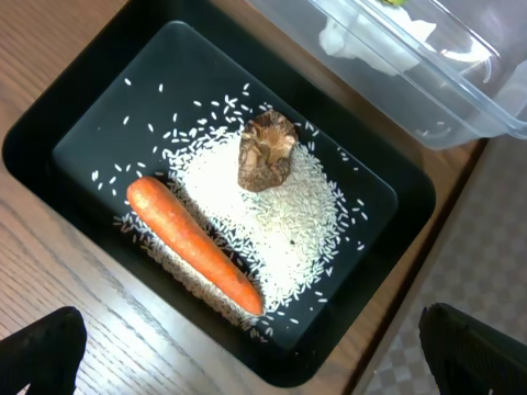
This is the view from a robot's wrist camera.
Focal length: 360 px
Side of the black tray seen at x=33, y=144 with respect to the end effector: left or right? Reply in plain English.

The side of the gripper that the black tray seen at x=33, y=144 is on is the left.

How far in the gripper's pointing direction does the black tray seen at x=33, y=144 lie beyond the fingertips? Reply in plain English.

Ignoring sideways offset, the black tray seen at x=33, y=144 is ahead of the fingertips along the gripper's axis by 185mm.

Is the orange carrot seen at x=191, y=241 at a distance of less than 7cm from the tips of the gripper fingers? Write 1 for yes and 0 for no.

0

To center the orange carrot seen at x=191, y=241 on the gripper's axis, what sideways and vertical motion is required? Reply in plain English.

To center the orange carrot seen at x=191, y=241 on the tool axis, the gripper moves 45mm left and 70mm down.

